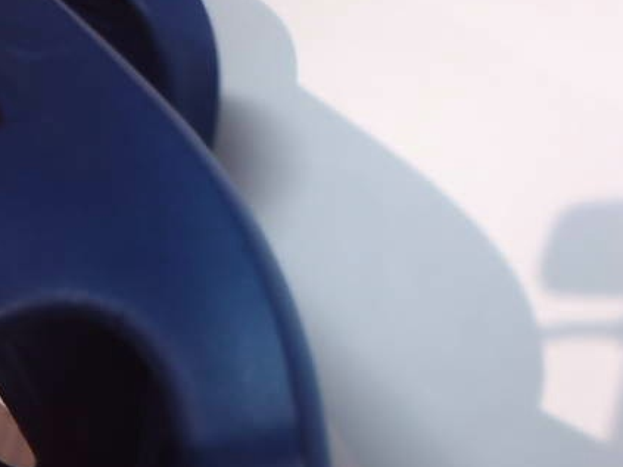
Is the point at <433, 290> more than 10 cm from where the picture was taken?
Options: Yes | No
Yes
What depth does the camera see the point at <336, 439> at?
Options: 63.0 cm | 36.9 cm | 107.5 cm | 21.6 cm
21.6 cm
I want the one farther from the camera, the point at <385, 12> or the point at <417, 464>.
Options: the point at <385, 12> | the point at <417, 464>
the point at <385, 12>
